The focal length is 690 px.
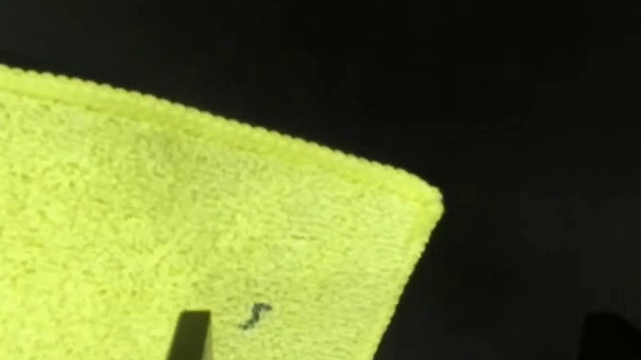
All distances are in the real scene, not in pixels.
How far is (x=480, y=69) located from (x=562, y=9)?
22 mm

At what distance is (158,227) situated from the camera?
0.530ft

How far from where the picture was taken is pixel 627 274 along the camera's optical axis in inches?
7.41

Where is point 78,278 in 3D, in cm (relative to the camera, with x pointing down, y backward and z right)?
(2.4, -16.1, -5.9)

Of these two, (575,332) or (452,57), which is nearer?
(452,57)

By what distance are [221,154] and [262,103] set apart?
0.016m

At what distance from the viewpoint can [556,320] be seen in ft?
0.622

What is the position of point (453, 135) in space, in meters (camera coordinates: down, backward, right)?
(-0.011, -0.172, 0.032)

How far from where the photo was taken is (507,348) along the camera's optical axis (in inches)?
7.48

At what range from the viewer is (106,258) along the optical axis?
0.529 ft

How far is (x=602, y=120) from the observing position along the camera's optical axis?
0.176 m

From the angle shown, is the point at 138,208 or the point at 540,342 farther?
the point at 540,342

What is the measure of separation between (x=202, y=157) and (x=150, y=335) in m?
0.048

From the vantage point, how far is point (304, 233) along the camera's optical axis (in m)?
0.167

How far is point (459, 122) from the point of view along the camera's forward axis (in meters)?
0.171

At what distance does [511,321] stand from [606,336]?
1.55 inches
